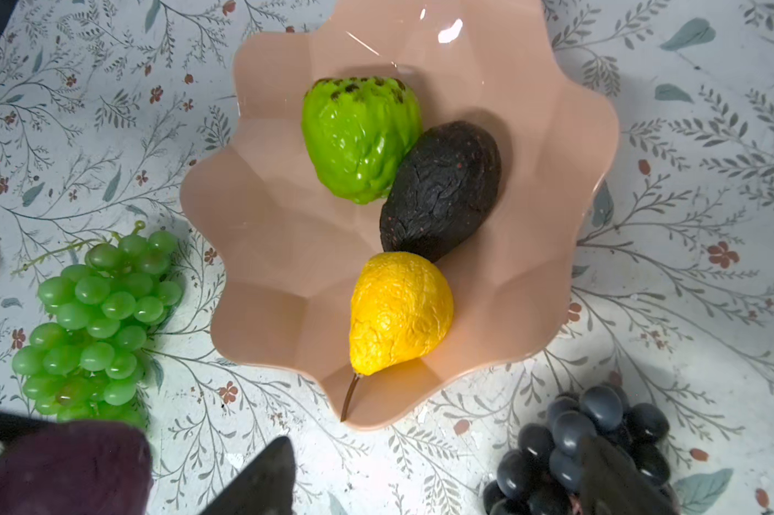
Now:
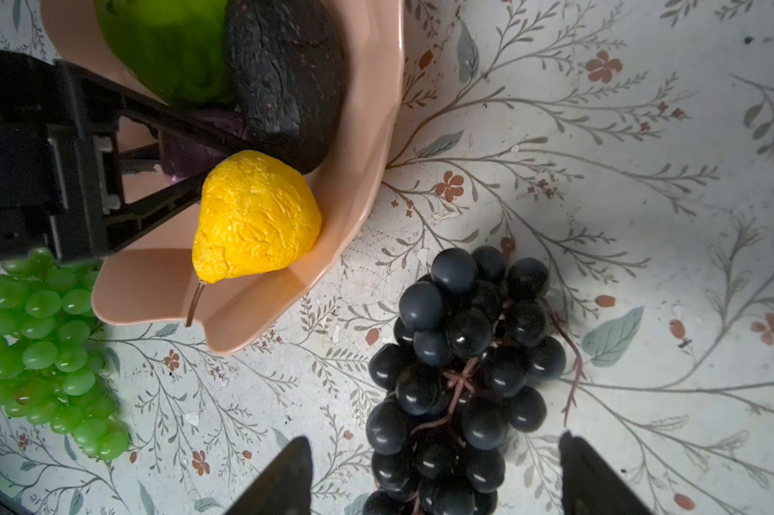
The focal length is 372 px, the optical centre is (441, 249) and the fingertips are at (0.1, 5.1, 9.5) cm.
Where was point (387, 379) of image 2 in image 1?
[516, 490]
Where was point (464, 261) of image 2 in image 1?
[615, 402]
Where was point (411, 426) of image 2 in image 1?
out of view
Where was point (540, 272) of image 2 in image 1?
[663, 421]
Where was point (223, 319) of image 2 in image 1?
[359, 400]
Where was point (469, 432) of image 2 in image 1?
out of view
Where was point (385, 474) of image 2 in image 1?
out of view
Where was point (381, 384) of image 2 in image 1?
[508, 491]
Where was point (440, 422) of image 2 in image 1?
out of view
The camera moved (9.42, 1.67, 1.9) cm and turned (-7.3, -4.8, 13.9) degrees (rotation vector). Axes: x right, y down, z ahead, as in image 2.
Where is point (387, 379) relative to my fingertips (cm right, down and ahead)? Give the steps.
Same point in image 1: (516, 490)
Lens distortion: small
With the camera's turn undone = (516, 490) rotated by (7.3, 4.8, -13.9) degrees = (591, 406)
Disparity in x = 591 - 387 = 204 px
Pixels from centre = 591 - 441 = 150 px
Depth = (focal length · move right - pixels from centre · move ahead) / disparity = (372 · 9.42 - 150 · 1.9) / 204 = (3504.24 - 285) / 204 = 3219.24 / 204 = 15.8 cm
Right of the camera ≈ -2.3 cm
Down from the camera ≈ 5.2 cm
From the fingertips = (right, down, depth) - fingertips = (-2.3, 5.2, 15.8) - (0.1, 5.1, 9.5) = (-2.4, 0.1, 6.3) cm
If I closed now, would that point be between the fingertips? no
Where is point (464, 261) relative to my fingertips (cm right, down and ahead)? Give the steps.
Same point in image 1: (615, 402)
Lens distortion: small
With the camera's turn undone = (615, 402) rotated by (7.3, 4.8, -13.9) degrees = (674, 306)
Disparity in x = 674 - 464 = 210 px
Pixels from centre = 674 - 441 = 233 px
Depth = (focal length · move right - pixels from centre · move ahead) / disparity = (372 · 9.42 - 233 · 1.9) / 210 = (3504.24 - 442.7) / 210 = 3061.54 / 210 = 14.6 cm
Right of the camera = (x - centre x) · depth / focal length = (464 - 441) · 14.6 / 372 = 0.9 cm
Down from the camera = (y - centre y) · depth / focal length = (261 - 249) · 14.6 / 372 = 0.5 cm
From the fingertips = (right, down, depth) - fingertips = (0.9, 0.5, 14.6) - (0.1, 5.1, 9.5) = (0.8, -4.6, 5.1) cm
If I closed now, would that point be between the fingertips? no
